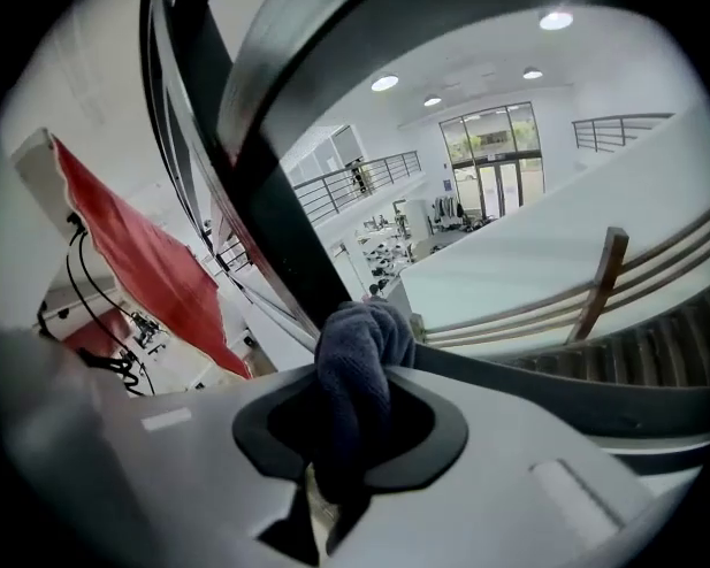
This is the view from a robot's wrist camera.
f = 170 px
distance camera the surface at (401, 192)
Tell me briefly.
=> About 481 cm from the camera.
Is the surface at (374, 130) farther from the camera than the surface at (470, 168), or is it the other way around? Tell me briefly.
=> That's the surface at (470, 168).
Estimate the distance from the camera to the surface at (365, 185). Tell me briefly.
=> I'd say 458 cm.
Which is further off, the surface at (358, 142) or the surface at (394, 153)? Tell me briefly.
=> It would be the surface at (394, 153).
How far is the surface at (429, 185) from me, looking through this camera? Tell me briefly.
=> The camera is 626 cm from the surface at (429, 185).
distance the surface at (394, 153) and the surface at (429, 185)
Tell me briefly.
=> Around 216 cm, point to point.
